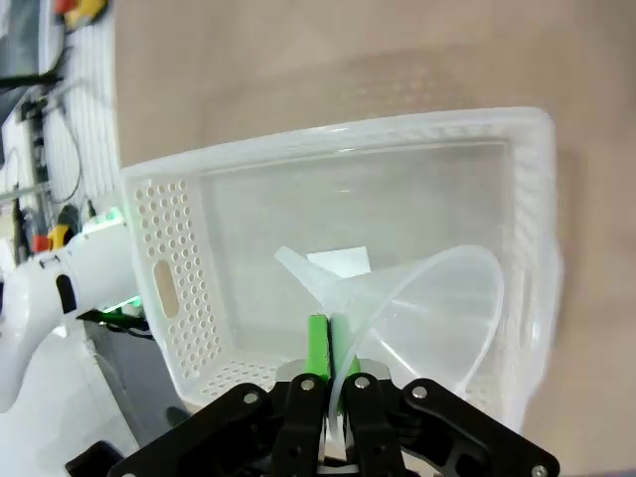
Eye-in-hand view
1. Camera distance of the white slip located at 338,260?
282 millimetres.
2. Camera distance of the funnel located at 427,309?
160 millimetres.
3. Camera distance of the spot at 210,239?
328 millimetres.
